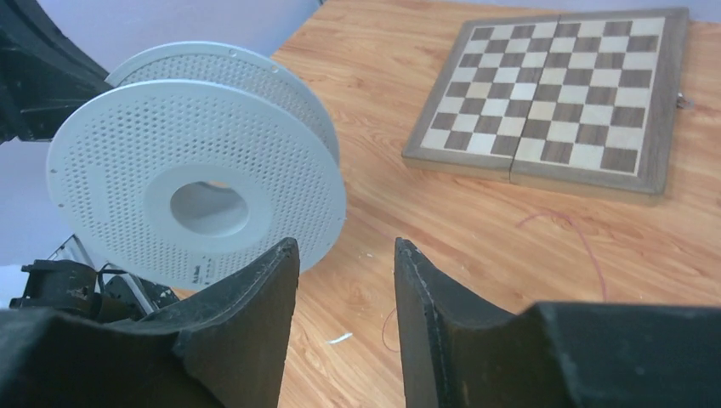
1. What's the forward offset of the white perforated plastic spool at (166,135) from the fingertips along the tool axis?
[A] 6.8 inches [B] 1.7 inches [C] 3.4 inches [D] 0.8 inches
C
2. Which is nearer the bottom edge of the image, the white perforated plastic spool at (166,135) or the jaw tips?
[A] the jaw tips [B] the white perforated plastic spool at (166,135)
A
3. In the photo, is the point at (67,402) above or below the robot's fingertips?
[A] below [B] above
A
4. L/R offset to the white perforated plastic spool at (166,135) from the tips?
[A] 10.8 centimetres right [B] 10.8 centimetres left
B
